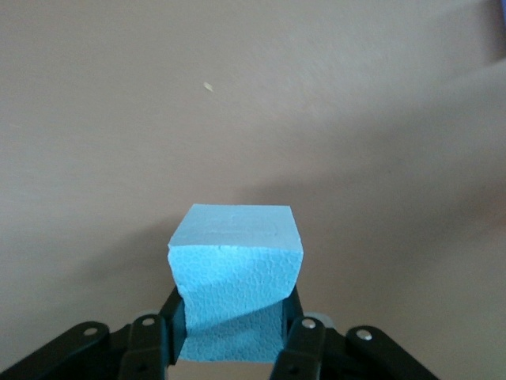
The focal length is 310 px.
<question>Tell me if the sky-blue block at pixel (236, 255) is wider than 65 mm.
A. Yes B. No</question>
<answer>B</answer>
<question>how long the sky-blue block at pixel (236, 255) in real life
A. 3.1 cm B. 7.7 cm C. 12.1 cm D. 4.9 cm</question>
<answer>B</answer>
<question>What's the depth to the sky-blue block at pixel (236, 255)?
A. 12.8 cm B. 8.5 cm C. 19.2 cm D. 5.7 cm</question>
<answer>A</answer>
